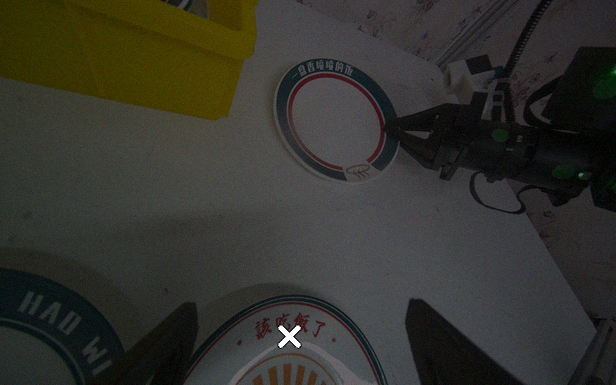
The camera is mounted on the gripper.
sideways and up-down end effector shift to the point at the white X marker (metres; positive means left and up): +0.010, -0.093
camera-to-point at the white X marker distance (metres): 0.178
